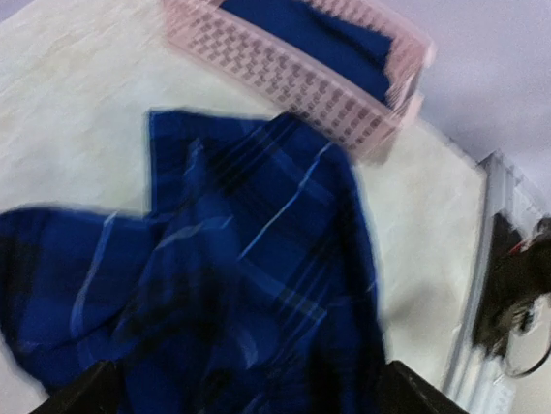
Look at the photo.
Which of the two, the navy T-shirt seen at [314, 20] or the pink basket seen at [279, 70], is closer to the fingers of the gripper?
A: the navy T-shirt
B: the pink basket

B

